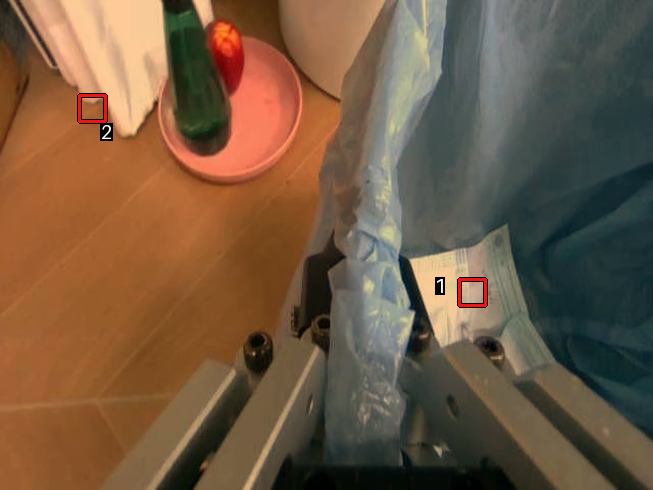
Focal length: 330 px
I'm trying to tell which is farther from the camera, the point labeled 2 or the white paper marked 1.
point labeled 2
